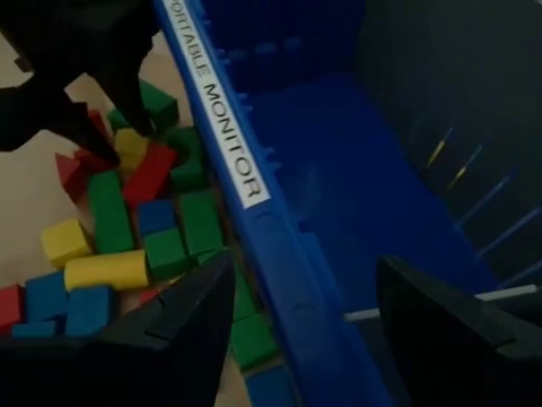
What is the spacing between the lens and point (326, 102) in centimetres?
42.3

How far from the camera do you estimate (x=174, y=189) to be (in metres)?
0.349

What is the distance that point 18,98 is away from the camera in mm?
258

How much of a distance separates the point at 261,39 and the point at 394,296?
1.073ft

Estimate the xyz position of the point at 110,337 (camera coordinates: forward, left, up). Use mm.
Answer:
(60, 27, -22)

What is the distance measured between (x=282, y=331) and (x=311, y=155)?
296mm

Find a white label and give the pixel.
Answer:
(217,107)

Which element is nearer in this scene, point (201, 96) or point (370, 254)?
point (201, 96)

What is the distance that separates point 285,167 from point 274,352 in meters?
0.182

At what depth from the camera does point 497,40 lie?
0.244 meters

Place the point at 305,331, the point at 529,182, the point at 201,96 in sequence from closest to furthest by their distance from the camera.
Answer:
the point at 305,331 < the point at 201,96 < the point at 529,182

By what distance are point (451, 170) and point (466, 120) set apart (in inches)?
2.01

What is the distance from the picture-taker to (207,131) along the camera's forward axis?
0.476 ft

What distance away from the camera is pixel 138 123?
358mm

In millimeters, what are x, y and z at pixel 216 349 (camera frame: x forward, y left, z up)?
(85, 13, -34)

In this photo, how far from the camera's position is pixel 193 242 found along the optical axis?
30.5cm

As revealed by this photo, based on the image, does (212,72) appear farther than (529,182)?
No

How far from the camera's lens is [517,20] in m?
0.228
